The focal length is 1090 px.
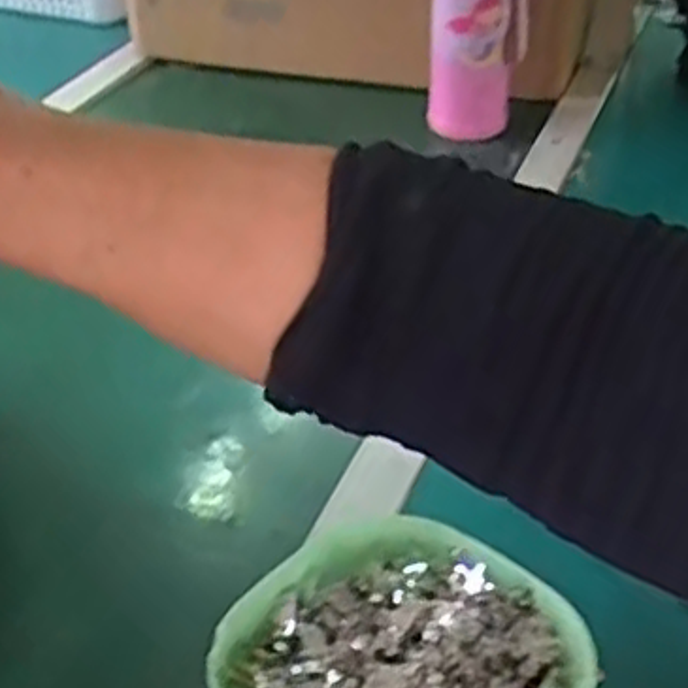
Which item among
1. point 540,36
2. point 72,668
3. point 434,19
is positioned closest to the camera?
point 72,668

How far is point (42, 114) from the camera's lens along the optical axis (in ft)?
1.006

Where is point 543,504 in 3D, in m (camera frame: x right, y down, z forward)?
(0.049, 0.039, 0.269)

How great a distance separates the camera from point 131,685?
0.679 metres

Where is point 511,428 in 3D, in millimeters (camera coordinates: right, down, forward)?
(40, 20, 259)

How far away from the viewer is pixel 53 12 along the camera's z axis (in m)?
1.114

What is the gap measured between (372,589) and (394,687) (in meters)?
0.057

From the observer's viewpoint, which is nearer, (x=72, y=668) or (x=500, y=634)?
(x=500, y=634)

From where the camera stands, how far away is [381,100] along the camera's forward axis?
93.5 centimetres

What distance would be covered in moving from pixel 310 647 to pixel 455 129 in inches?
21.59

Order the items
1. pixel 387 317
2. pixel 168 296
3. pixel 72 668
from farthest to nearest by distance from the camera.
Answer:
pixel 72 668 → pixel 168 296 → pixel 387 317

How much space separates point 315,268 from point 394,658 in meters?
0.243

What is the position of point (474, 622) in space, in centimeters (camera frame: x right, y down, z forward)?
(5.5, 11.9, 46.9)

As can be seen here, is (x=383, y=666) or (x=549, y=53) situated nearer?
(x=383, y=666)

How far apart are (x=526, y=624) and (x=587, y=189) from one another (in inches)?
17.08

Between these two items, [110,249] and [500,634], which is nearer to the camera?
[110,249]

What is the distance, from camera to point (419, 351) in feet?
0.840

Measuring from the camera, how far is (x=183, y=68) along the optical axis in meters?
1.004

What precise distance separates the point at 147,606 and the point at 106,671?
1.88 inches

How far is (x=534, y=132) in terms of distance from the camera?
0.897m

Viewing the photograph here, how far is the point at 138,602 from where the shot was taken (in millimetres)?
683

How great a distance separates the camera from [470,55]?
0.855m

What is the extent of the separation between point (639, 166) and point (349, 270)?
81.4 cm
